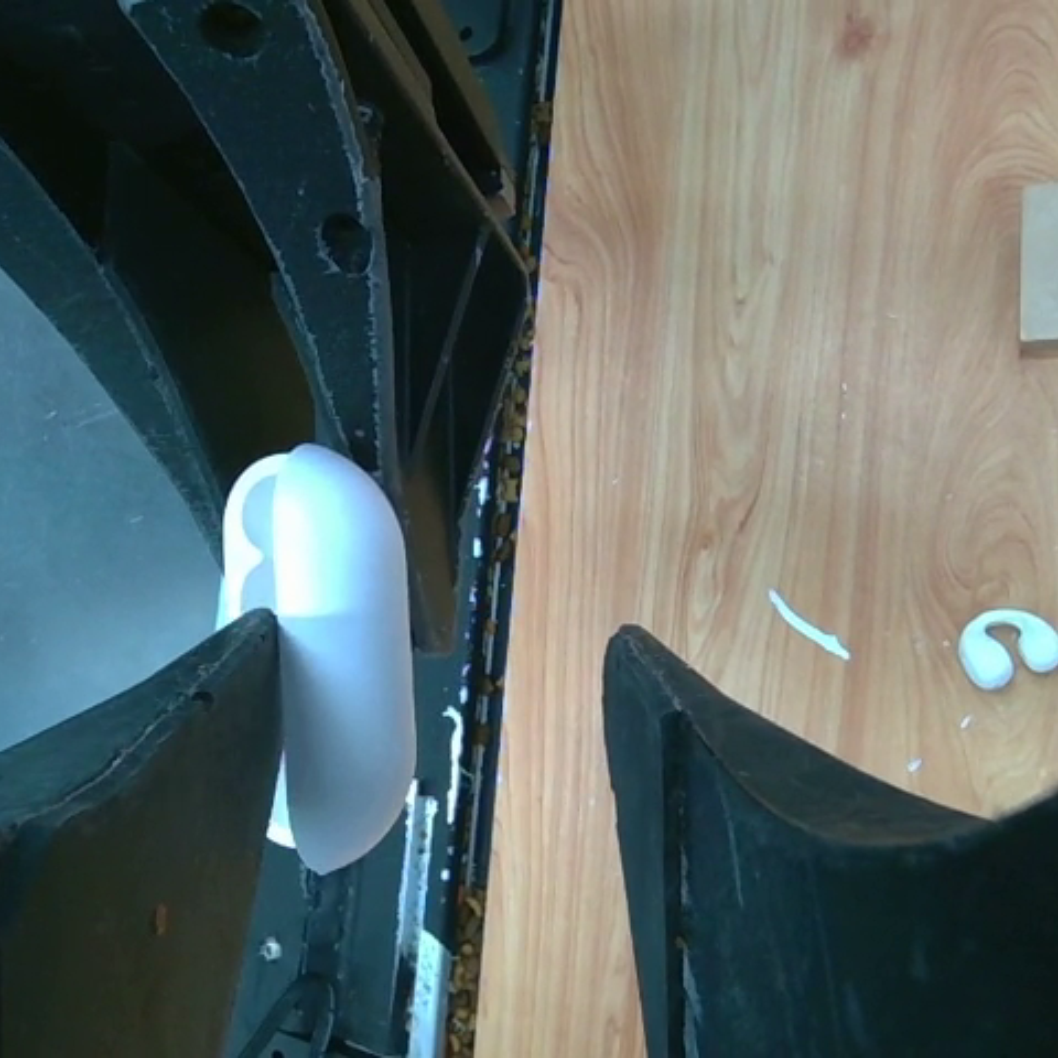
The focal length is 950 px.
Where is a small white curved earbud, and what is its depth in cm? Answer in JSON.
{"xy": [1037, 640], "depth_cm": 28.4}
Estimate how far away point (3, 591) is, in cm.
49.6
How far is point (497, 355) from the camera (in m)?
0.194
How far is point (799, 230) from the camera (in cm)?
33.5
